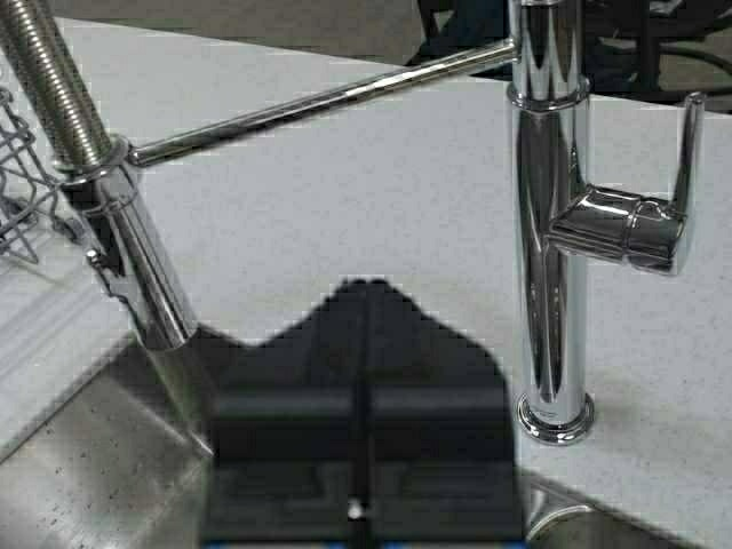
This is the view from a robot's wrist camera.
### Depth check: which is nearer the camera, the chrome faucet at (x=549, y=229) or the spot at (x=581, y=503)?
It's the chrome faucet at (x=549, y=229).

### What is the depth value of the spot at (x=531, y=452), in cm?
I'd say 52.2 cm.

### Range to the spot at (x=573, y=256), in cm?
The spot at (x=573, y=256) sits about 43.6 cm away.

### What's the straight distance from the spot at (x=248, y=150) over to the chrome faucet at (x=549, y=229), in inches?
I'd say 22.2 in.

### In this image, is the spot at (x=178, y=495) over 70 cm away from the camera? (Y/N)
N.

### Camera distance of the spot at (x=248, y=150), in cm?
Approximately 89.9 cm.

